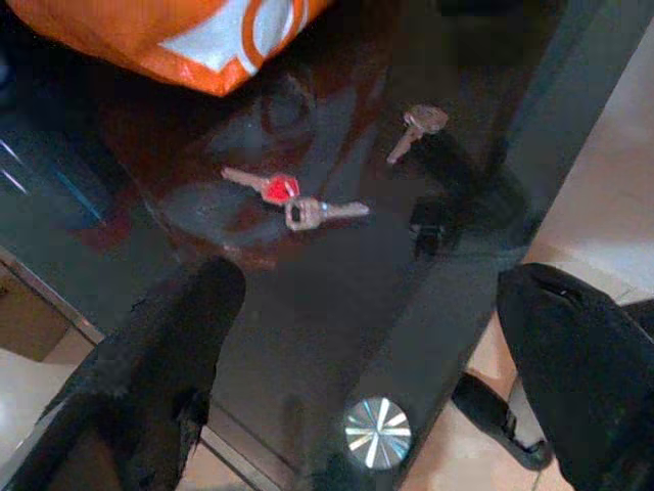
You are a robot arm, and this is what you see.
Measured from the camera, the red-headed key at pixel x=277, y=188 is 240 millimeters away.
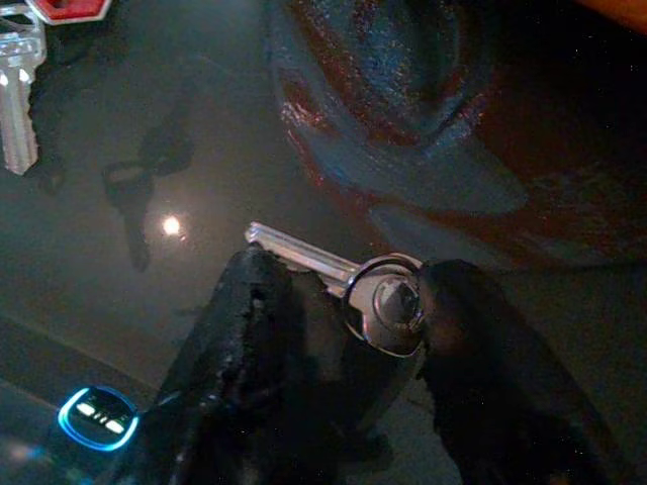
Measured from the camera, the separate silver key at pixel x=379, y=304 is 101 millimeters away.
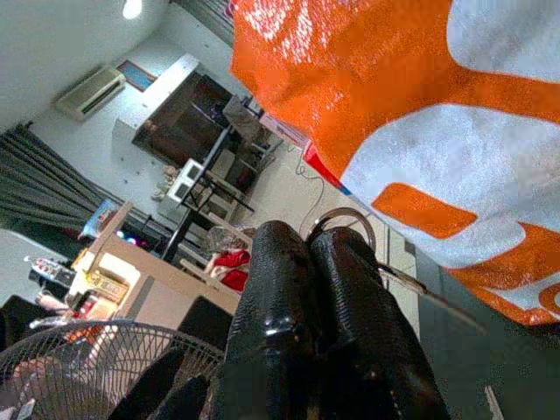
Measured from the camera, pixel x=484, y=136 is 185 millimeters away.
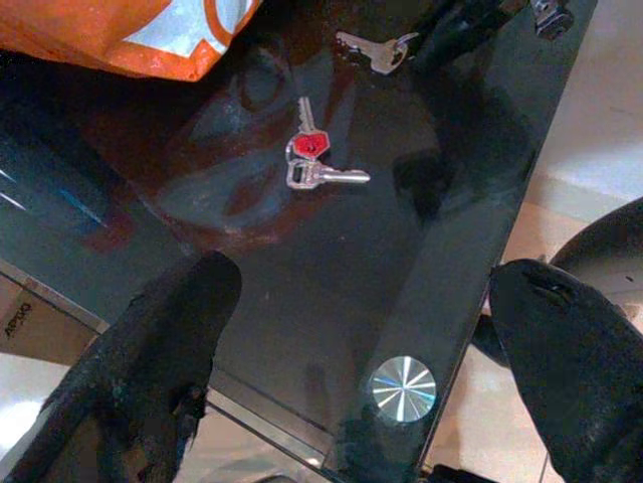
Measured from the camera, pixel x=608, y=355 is 64 millimeters away.
